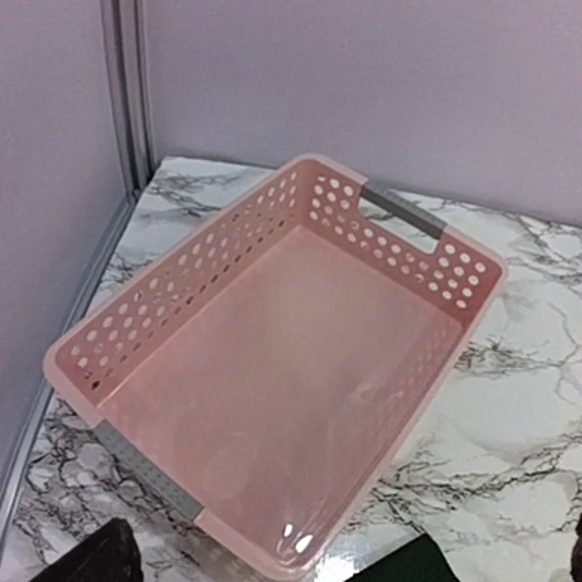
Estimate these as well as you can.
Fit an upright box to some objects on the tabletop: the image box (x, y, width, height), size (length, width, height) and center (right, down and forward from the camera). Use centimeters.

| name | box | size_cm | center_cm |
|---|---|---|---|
| pink plastic basket | [45, 156, 459, 425] | [34.0, 20.9, 8.5] | [1.5, 2.3, 38.4] |

